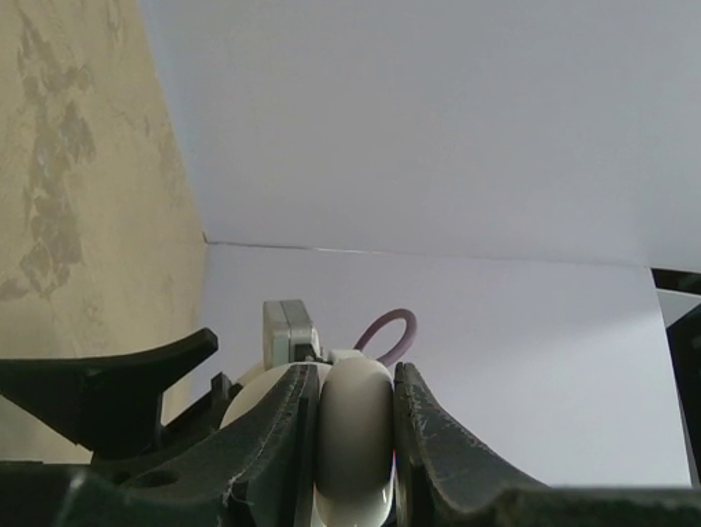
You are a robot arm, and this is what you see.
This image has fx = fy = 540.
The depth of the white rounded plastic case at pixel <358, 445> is 0.126 m.
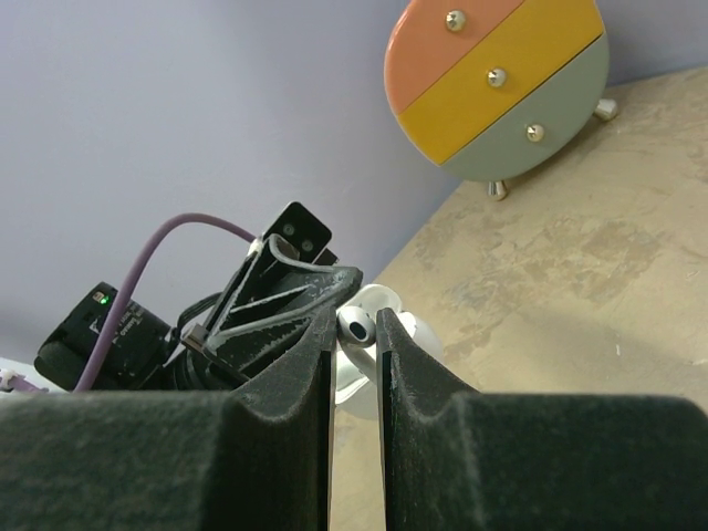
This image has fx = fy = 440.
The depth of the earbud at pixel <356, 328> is 0.122 m.
